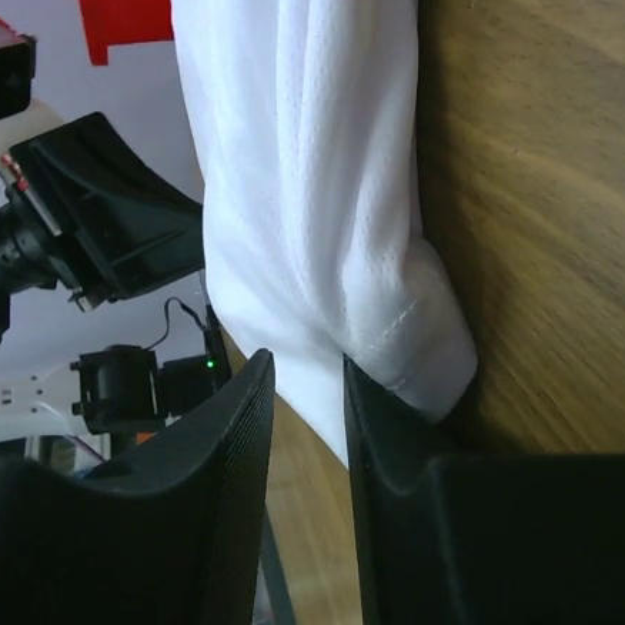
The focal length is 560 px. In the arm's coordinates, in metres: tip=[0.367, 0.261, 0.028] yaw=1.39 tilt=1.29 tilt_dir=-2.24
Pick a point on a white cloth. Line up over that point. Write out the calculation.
White cloth: at (298, 29)
Spot straight below the gripper: (306, 359)
Offset right in the picture ≈ 0.026 m
Offset up in the picture ≈ 0.079 m
Picture right, in the arm's axes = (cos(yaw), sin(yaw)) = (cos(1.39), sin(1.39)) = (0.180, 0.984)
Picture up, in the arm's axes = (-sin(yaw), cos(yaw)) = (-0.984, 0.180)
Move = offset right · picture right + offset up · picture up = 0.026 · (0.180, 0.984) + 0.079 · (-0.984, 0.180) = (-0.073, 0.040) m
New position = tip + move = (0.367, 0.261) + (-0.073, 0.040) = (0.294, 0.301) m
Length of the move = √((-0.073)² + 0.040²) = 0.083 m
Lined up before moving (within 0.02 m)? 0.083 ≥ 0.02, so no
